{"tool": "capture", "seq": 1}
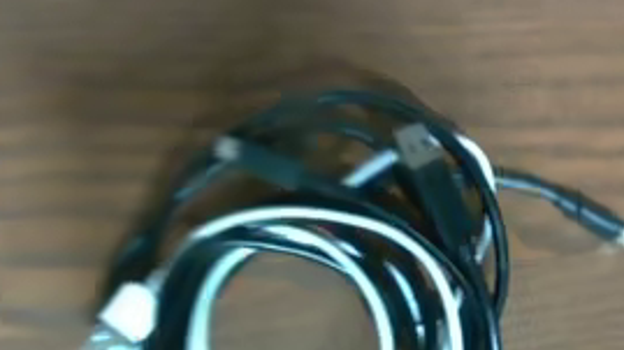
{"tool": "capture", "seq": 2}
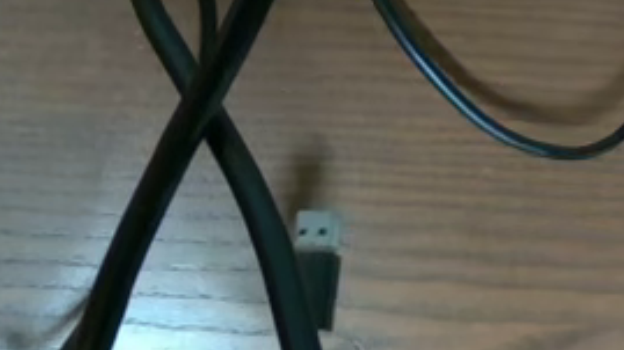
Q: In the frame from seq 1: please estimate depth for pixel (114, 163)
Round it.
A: about 10 inches
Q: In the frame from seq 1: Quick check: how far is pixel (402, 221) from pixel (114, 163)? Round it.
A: about 4 inches
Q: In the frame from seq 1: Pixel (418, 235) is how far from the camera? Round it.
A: about 9 inches
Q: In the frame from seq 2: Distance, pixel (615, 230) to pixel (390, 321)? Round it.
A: about 3 inches
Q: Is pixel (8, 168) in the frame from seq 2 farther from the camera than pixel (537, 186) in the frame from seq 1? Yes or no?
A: no
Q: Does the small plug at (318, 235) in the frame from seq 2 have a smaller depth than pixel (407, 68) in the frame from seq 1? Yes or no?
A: yes
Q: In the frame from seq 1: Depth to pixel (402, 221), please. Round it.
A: about 9 inches
